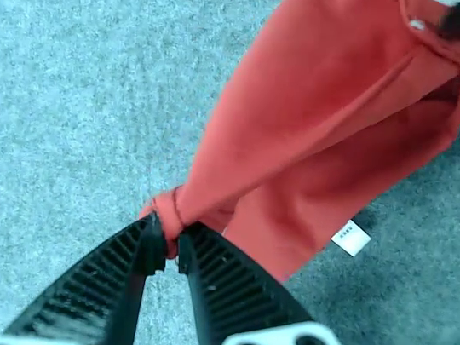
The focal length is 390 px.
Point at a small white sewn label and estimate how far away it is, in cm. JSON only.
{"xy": [351, 238], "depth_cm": 22.4}
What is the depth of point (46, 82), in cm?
29.5
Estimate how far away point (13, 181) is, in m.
0.299
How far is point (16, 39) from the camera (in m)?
0.304
